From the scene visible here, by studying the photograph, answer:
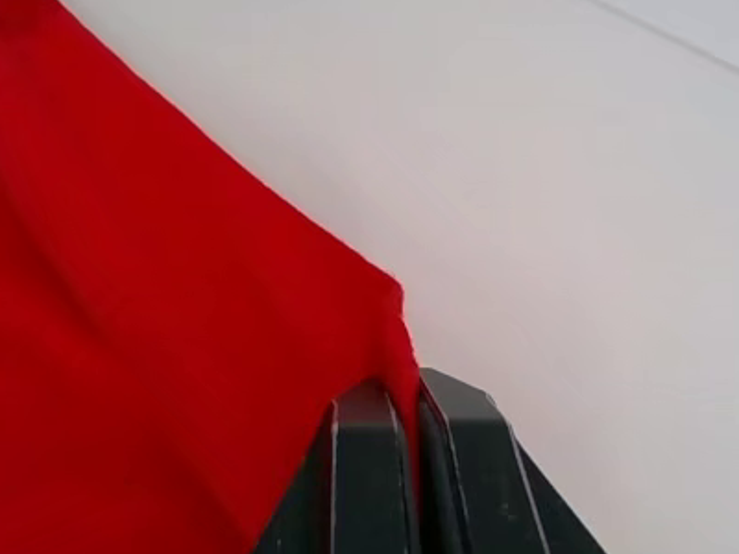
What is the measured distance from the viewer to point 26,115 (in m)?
0.192

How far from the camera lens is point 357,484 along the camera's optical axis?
0.065 metres

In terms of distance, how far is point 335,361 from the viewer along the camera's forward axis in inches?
4.22

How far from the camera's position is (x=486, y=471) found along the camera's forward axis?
0.217 feet

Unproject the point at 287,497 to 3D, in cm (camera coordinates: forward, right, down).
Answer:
(6.6, -0.8, 2.0)

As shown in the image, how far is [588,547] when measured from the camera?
0.200 ft

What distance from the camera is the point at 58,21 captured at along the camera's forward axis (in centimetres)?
22.8

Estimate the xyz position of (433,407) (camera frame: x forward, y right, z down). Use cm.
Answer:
(7.7, 0.7, 1.4)

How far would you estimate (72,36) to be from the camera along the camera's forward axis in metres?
0.223

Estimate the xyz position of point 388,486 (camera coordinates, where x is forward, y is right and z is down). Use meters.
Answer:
(0.065, 0.002, 0.019)

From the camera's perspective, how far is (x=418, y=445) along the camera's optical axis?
7.6cm

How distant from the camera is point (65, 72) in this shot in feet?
0.688
